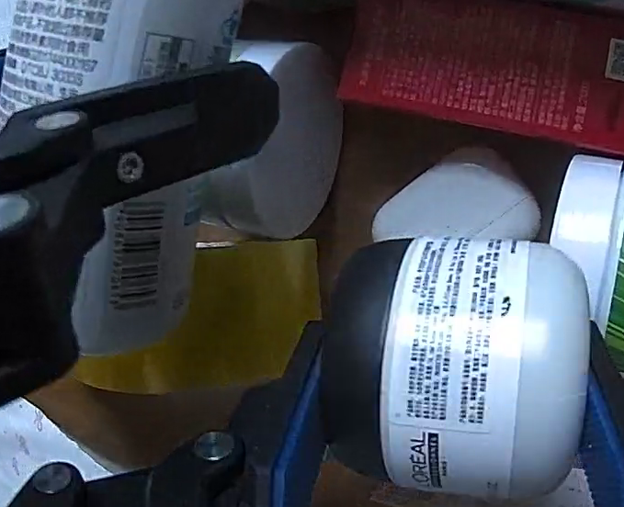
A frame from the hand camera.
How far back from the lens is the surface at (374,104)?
6.8 in

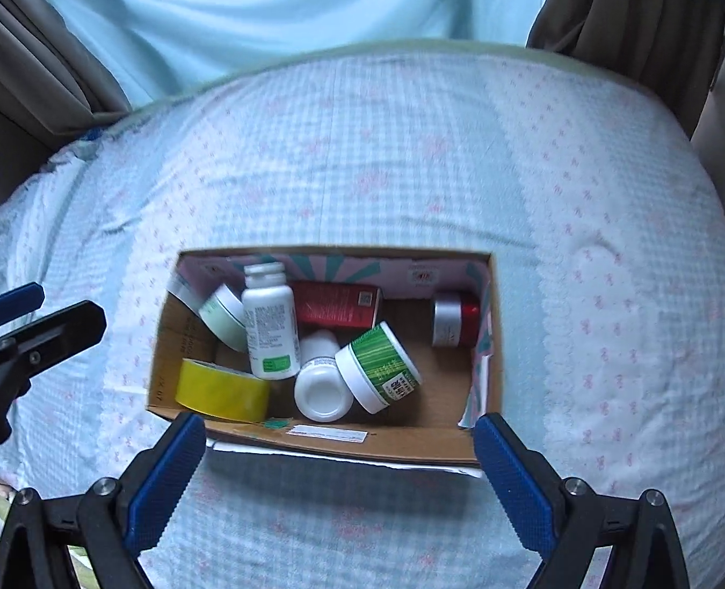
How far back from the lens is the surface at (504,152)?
15.4 in

